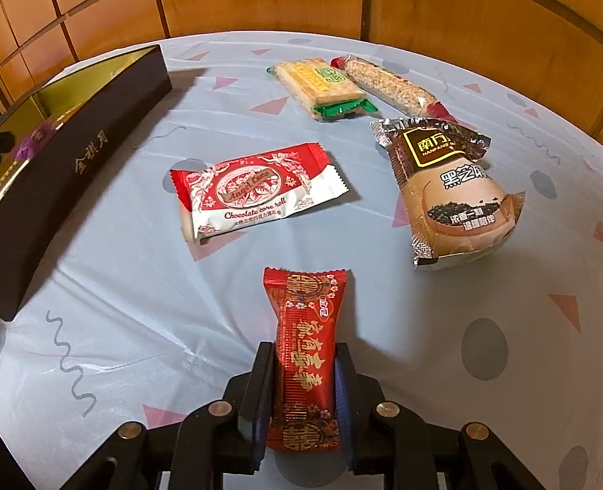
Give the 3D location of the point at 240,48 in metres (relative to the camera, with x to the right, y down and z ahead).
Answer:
(-0.077, -0.256, 0.318)

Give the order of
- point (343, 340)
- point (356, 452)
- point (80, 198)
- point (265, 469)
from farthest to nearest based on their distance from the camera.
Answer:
point (80, 198)
point (343, 340)
point (265, 469)
point (356, 452)

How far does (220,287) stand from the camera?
137 mm

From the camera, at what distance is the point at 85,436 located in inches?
3.61

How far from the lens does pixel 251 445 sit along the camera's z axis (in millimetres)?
64

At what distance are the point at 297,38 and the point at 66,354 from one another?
423mm

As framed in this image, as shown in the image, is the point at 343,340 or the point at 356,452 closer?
the point at 356,452

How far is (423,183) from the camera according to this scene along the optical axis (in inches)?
6.11

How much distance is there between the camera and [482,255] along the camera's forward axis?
0.142 metres

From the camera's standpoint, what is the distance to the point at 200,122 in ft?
0.709

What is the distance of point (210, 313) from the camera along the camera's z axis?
0.426 ft

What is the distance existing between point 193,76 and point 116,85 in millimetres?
109

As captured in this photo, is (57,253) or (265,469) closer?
(265,469)

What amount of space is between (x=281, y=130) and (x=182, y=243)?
0.110m

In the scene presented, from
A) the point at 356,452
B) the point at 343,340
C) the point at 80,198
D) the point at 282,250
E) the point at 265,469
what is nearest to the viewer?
the point at 356,452

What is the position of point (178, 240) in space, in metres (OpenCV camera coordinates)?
(-0.066, -0.003, 0.153)

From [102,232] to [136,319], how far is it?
7.0 centimetres

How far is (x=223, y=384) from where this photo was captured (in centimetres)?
11.2

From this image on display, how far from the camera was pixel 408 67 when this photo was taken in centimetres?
28.5

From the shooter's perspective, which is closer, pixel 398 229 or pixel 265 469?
pixel 265 469

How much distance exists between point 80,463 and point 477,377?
19.7cm

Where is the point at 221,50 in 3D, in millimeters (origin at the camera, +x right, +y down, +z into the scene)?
(-103, -256, 319)

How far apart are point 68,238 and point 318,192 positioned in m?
0.167
